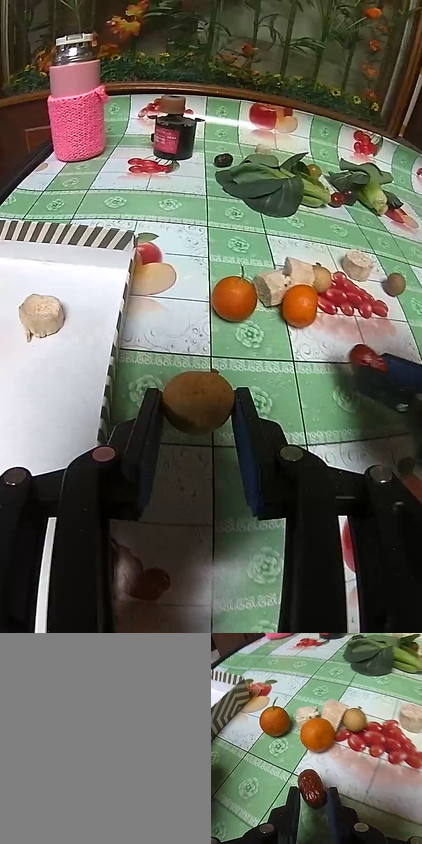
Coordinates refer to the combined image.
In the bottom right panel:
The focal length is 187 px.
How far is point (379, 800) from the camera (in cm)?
13.9
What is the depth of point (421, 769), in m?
0.148
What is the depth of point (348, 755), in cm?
17.1
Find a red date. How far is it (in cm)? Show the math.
Pixel: (312, 787)
Edges: (302, 771), (321, 807)
Span in pixels = √((321 - 302)² + (807 - 771)²) = 41 px
Physical span ≈ 2.7 cm
Distance = focal length · physical span / span in pixels = 187 · 2.7 / 41 = 12.3 cm
